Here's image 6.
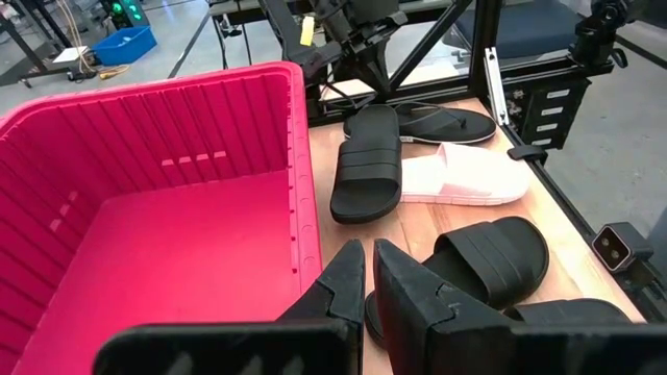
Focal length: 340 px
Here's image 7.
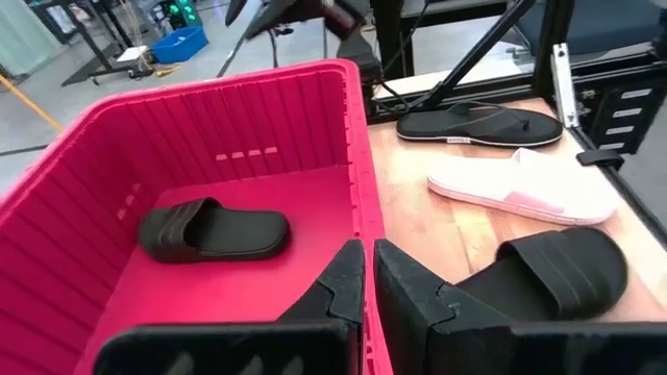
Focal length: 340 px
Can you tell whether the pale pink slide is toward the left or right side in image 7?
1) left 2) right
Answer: 2
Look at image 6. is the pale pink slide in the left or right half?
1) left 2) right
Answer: 2
